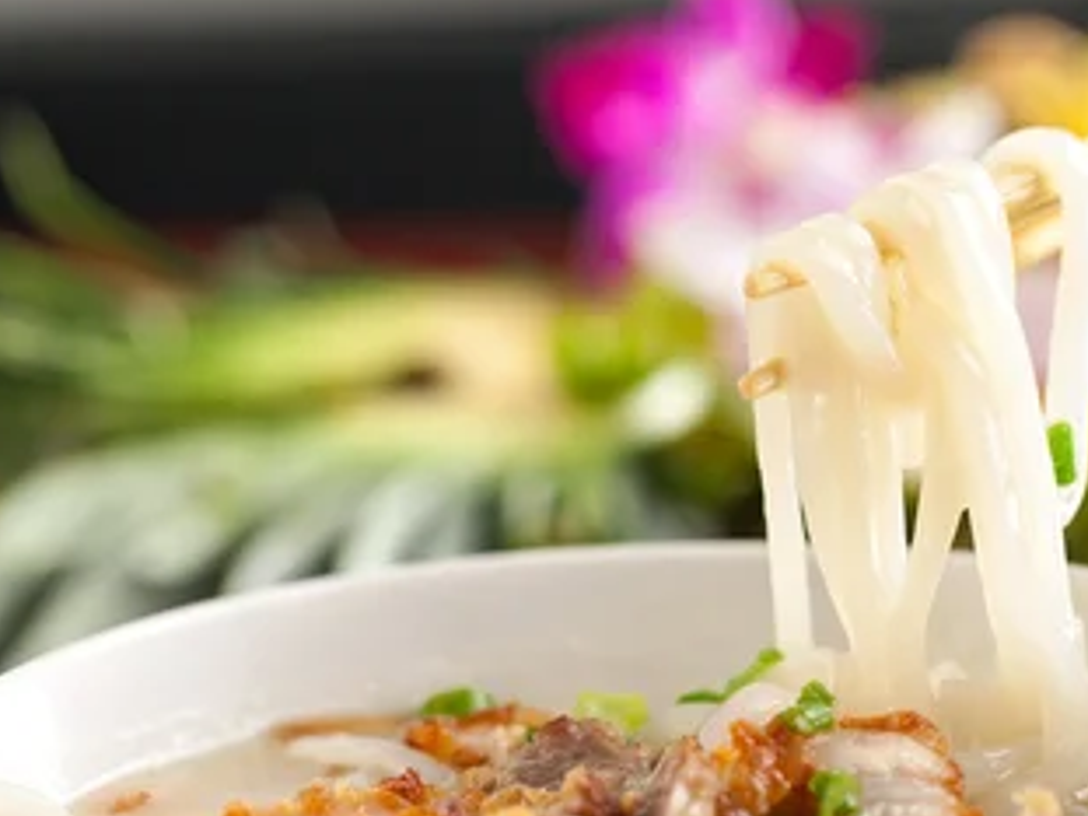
Guess how far the purple orchid flower located at x=732, y=131 is from the lens. No need to be exact. Write numbers in words.
Answer:
seventy-eight centimetres
